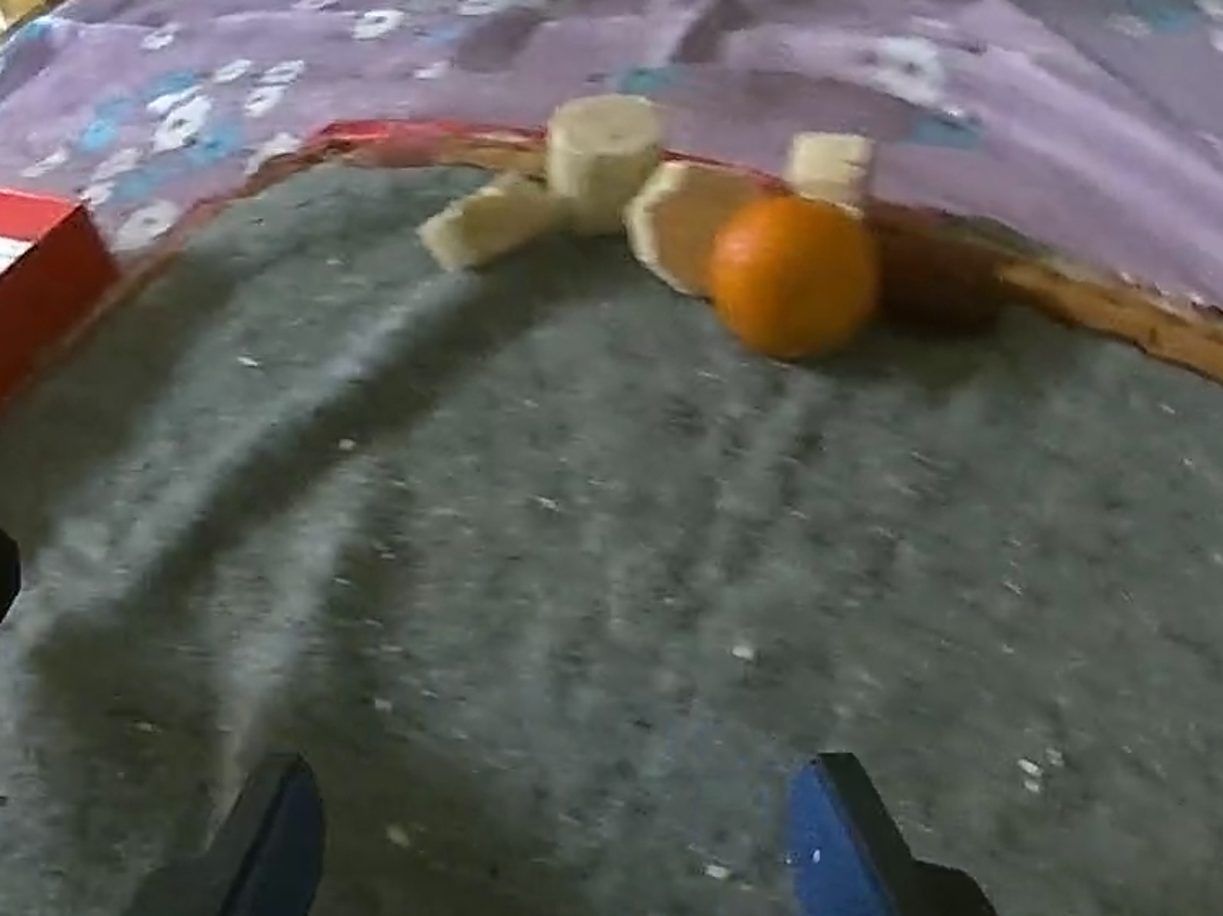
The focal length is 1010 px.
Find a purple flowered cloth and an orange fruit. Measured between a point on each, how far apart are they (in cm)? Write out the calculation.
Purple flowered cloth: pixel (1125, 13), depth ≈ 30.2 cm
Orange fruit: pixel (791, 271), depth ≈ 18.8 cm
Difference in the image plane ≈ 22.7 cm
Depth difference = 30.2 - 18.8 = 11.4 cm
Total distance = √(difference in the image plane² + depth difference²) = √(22.7² + 11.4²) = 25.4 cm
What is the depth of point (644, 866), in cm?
14.9
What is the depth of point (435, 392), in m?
0.219
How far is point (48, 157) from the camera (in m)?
0.358
